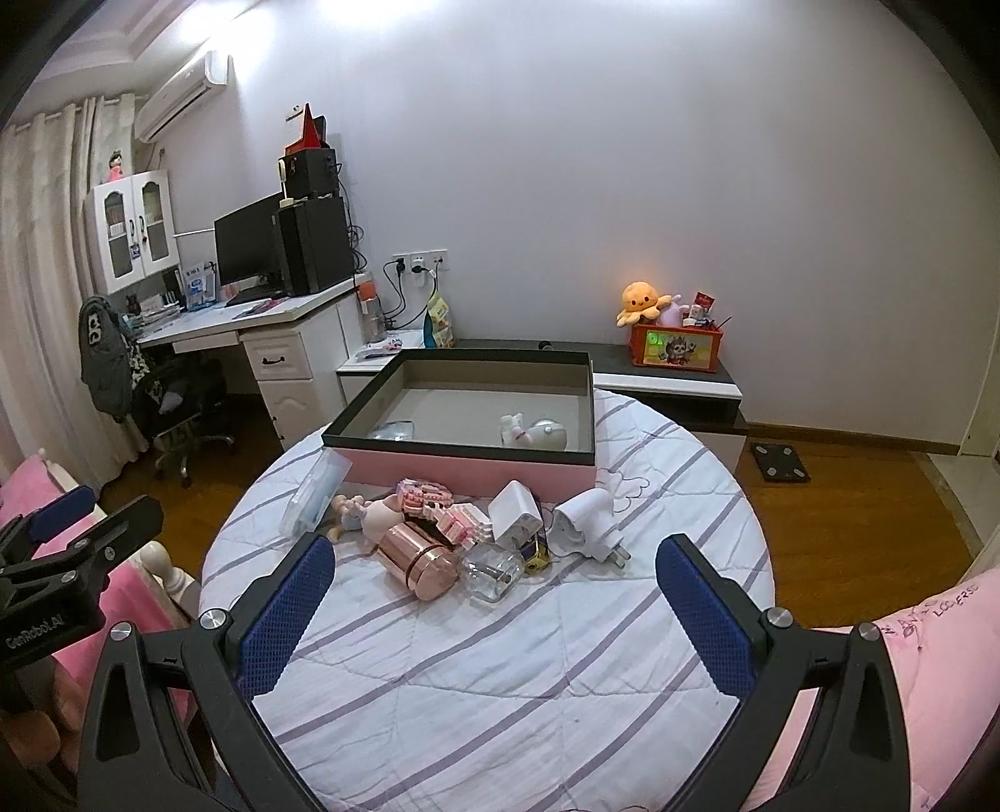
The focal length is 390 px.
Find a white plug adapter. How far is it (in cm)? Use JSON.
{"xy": [584, 522], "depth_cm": 28.4}
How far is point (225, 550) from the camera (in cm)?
31.3
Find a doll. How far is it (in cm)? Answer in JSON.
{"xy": [369, 514], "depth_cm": 31.7}
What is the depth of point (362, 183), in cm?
131.2
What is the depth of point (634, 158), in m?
1.08
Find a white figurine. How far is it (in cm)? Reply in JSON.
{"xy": [534, 432], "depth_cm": 37.9}
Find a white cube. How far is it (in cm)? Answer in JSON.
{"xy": [515, 511], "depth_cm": 30.7}
